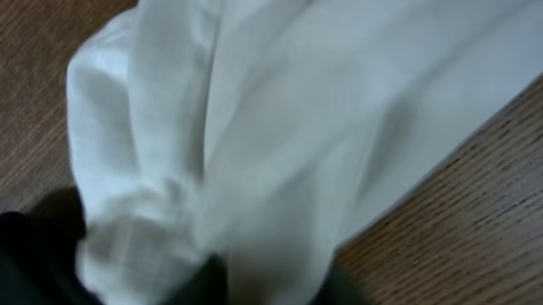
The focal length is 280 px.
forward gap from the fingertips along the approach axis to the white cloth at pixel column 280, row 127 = 1.4 cm
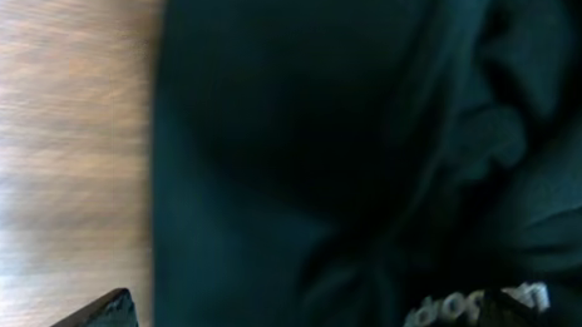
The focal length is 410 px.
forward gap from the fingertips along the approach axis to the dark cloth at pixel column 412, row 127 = 5.2 cm
